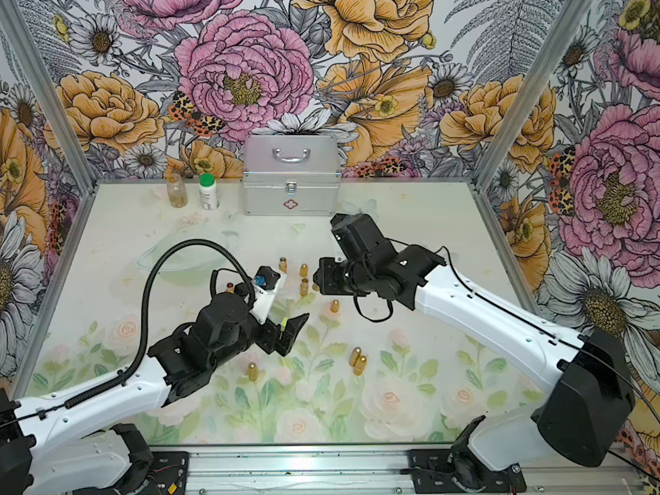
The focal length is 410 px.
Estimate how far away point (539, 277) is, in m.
1.025
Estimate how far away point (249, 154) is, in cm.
109.3
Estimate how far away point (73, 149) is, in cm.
115.8
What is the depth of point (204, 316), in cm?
58.8
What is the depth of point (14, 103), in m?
0.928
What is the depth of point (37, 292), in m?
1.021
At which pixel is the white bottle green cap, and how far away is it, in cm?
(207, 185), 111.3 cm
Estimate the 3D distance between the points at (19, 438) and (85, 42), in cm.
82.8
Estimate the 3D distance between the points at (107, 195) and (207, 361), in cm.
77.4
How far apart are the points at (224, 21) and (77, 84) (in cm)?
40.7
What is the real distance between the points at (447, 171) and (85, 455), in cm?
116.8
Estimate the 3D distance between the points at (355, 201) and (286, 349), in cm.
60.7
